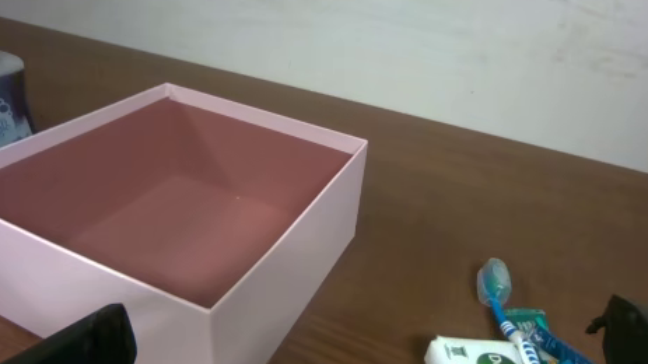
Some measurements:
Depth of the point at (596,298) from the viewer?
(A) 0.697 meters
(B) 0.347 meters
B
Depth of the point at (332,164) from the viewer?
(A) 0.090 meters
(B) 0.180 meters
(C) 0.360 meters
C
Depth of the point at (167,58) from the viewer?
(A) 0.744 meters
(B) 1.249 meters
A
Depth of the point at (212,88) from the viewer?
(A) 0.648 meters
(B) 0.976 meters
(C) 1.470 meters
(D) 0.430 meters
A
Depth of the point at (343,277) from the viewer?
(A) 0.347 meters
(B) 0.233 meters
A
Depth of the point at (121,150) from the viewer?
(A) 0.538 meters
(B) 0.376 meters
B
